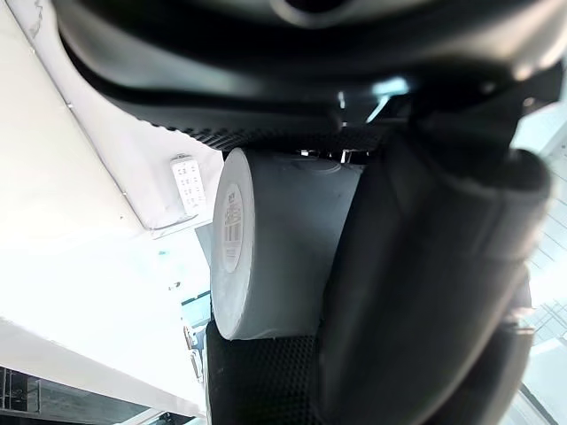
Operator: Depth of the cup @ (283, 240) from the viewer? Tell me briefly.
Robot: Maybe 2.8 inches.
Operator: If I drew a straight line from the spot at pixel (185, 127) to the spot at pixel (183, 158), how long would it be? Tell me briefly.
Robot: Somewhere around 29.6 inches.
Operator: Estimate the camera's range to the spot at pixel (292, 260). Answer in a sentence.
Robot: The camera is 2.9 inches from the spot at pixel (292, 260).
Operator: the spot at pixel (487, 360) further than 4 inches from cam
Robot: No
